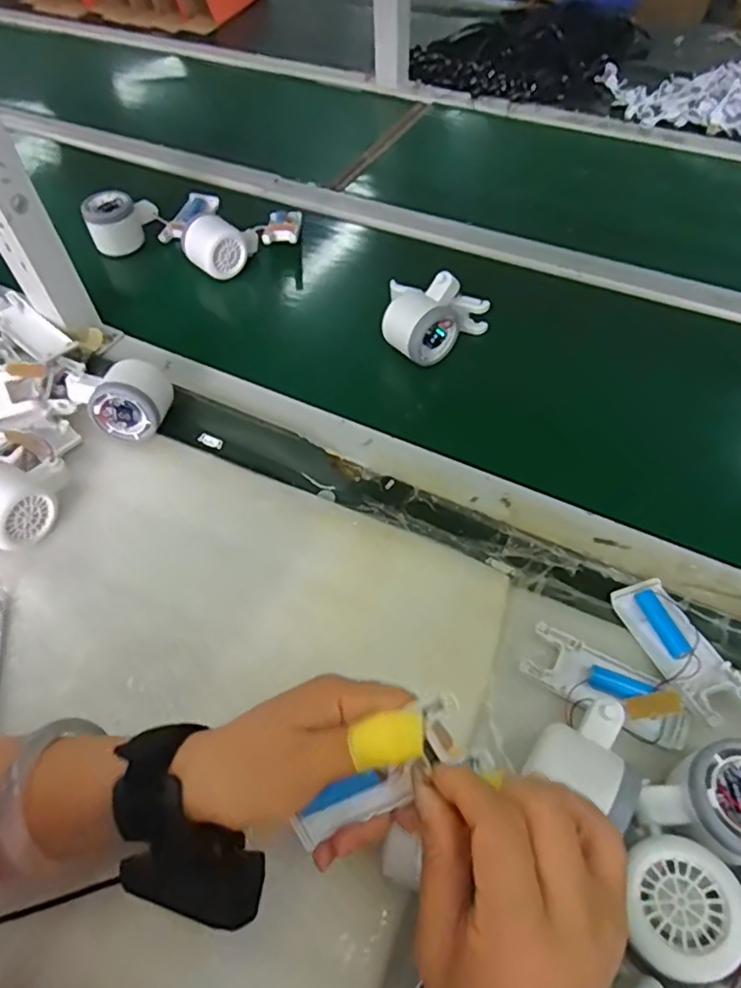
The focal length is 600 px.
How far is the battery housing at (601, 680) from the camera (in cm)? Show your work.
Edge pixels: (522, 661), (684, 744)
True size ~ 11.8 cm
Apparent size = sqrt((684 - 522)**2 + (744 - 661)**2) = 182 px
Distance from the camera = focal length * true size / apparent size = 600 * 11.8 / 182 = 38.9 cm
